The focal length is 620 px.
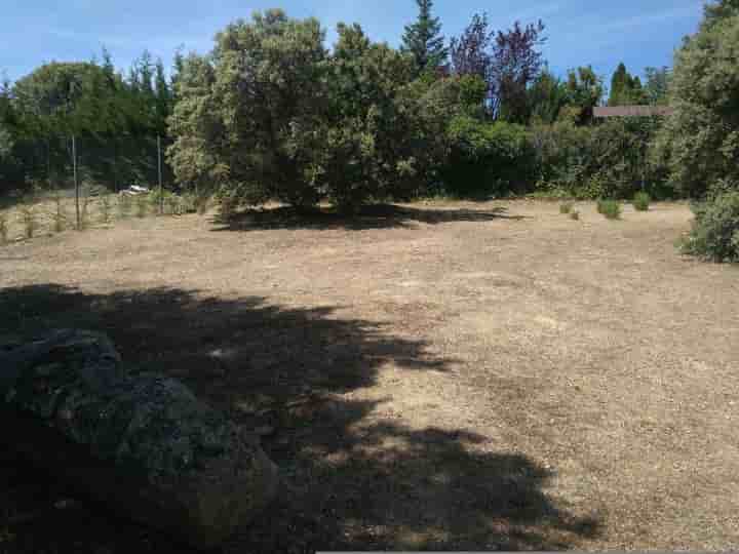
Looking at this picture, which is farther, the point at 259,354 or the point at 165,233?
the point at 165,233

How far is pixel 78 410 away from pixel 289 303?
4054 millimetres

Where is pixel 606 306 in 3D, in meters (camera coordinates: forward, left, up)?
(6.39, -2.45, -0.30)

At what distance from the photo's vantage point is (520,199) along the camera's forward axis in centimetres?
2106

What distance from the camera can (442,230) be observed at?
41.3ft

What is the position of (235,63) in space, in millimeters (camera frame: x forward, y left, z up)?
(12688, 2754, 4401)

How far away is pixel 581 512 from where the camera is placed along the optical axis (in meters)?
2.78

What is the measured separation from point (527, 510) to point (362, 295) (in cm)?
414

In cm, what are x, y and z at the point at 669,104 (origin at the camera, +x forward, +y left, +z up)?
(1041, -506, 292)

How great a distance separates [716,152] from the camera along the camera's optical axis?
9.66m

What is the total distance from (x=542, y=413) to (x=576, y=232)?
9.20m

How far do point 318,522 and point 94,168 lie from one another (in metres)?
17.5

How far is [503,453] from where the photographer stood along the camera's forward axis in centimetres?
329

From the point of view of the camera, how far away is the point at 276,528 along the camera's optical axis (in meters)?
2.57

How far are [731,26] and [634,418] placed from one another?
8.26m

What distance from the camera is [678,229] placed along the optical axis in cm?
1280

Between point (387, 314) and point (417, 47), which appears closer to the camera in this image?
point (387, 314)

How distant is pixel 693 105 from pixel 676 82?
51 centimetres

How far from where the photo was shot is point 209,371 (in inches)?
173

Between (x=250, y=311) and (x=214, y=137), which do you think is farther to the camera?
(x=214, y=137)

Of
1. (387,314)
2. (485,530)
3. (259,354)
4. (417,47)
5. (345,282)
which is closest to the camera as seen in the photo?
(485,530)

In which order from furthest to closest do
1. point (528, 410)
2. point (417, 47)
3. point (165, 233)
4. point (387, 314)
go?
point (417, 47)
point (165, 233)
point (387, 314)
point (528, 410)

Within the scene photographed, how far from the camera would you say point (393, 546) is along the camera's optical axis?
2490 mm
